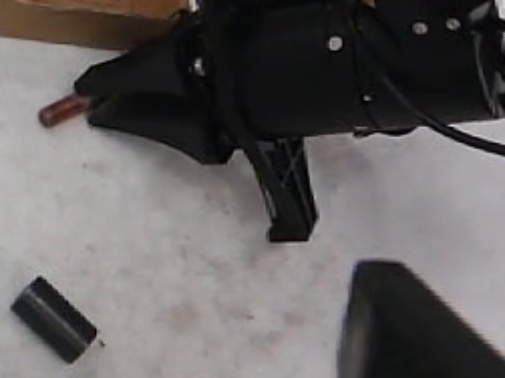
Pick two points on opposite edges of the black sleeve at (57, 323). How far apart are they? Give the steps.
Physical span ≈ 3.5 cm
Endpoints: (23, 288), (85, 351)
Span in the image = √((85 − 23)² + (351 − 288)²) = 88 px
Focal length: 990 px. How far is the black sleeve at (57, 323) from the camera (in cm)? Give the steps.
Distance = focal length × physical span / span in the image = 990 × 3.5 / 88 = 39.4 cm
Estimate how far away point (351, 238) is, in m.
0.509
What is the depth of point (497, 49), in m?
0.378
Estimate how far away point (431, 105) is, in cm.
38.2
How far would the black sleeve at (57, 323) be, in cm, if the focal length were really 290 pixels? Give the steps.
Distance = focal length × physical span / span in the image = 290 × 3.5 / 88 = 11.5 cm
